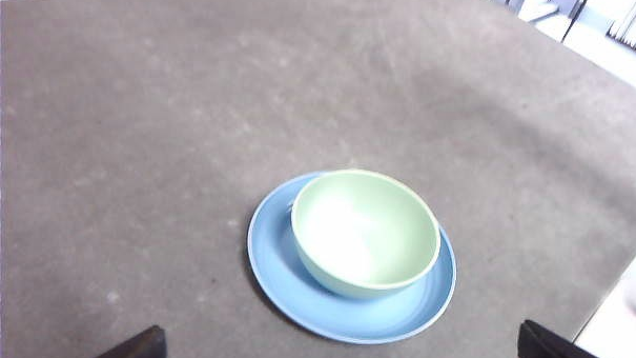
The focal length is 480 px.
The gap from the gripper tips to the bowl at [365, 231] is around 36.8 cm.
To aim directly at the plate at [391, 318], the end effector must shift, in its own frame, down.
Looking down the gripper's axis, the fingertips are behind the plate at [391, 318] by 26.5 cm.
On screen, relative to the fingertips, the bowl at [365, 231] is higher.
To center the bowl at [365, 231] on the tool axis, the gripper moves 2.0 cm right and 10.9 cm down.
